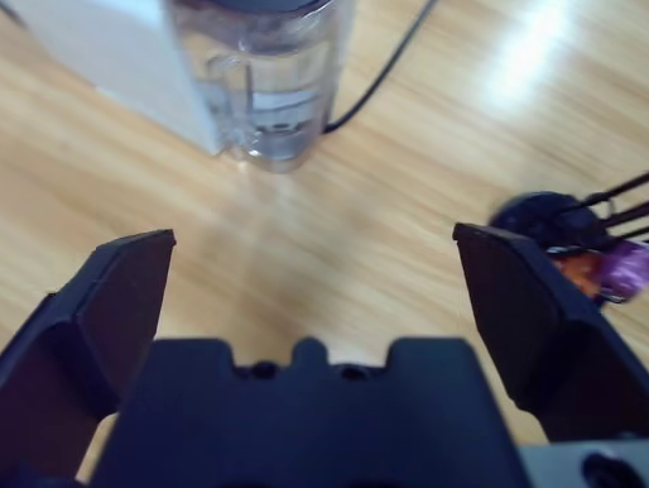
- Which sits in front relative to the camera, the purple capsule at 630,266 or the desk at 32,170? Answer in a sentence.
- In the comparison between the purple capsule at 630,266 and the desk at 32,170, the closer to the camera is the purple capsule.
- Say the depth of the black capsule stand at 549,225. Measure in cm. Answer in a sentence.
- Relative to the camera, the black capsule stand at 549,225 sits at a depth of 31.3 centimetres.
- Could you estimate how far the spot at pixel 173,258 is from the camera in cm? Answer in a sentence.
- The distance between the camera and the spot at pixel 173,258 comes out to 29.6 centimetres.
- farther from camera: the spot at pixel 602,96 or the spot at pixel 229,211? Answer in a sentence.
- Between the spot at pixel 602,96 and the spot at pixel 229,211, the object deeper in the scene is the spot at pixel 602,96.
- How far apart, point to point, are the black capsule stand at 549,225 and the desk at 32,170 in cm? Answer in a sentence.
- The estimated distance from the desk at 32,170 to the black capsule stand at 549,225 is 42.9 centimetres.
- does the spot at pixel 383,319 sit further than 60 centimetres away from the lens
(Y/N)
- N.
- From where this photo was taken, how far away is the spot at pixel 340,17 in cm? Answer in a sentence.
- The distance between the lens and the spot at pixel 340,17 is 18.2 centimetres.
